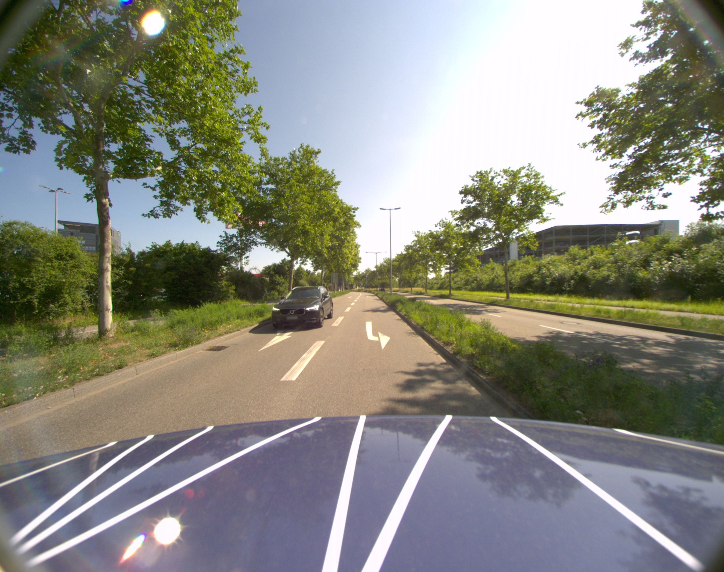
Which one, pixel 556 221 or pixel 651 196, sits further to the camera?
pixel 556 221

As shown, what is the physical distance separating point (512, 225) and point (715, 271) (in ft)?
40.5

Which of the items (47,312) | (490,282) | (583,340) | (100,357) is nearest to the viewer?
(100,357)

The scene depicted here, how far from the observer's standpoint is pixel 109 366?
516cm

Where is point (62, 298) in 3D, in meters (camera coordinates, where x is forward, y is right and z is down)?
(10.11, -11.95, 0.38)

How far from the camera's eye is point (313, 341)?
26.1 ft

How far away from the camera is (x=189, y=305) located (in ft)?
63.7

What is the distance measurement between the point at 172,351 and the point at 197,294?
14.3 meters

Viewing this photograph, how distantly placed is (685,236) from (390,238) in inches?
1030

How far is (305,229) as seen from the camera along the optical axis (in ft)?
57.4

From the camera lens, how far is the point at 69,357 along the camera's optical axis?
5570mm

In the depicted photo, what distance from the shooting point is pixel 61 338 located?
21.9ft

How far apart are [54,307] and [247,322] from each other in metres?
7.96

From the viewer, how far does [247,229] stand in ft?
58.6

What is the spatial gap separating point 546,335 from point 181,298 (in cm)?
2165

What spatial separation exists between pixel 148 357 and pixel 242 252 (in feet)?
52.0

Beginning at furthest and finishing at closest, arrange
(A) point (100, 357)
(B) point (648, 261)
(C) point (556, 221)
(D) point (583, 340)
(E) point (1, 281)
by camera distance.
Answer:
(B) point (648, 261), (C) point (556, 221), (E) point (1, 281), (D) point (583, 340), (A) point (100, 357)

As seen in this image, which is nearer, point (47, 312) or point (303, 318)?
point (303, 318)

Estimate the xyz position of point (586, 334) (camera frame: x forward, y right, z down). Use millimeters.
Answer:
(8778, 7688, 1583)

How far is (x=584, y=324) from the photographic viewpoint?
11.1 meters

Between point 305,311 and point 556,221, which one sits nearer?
point 305,311

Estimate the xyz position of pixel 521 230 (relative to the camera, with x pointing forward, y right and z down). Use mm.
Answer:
(21868, 13571, -5014)

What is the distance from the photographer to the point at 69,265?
414 inches
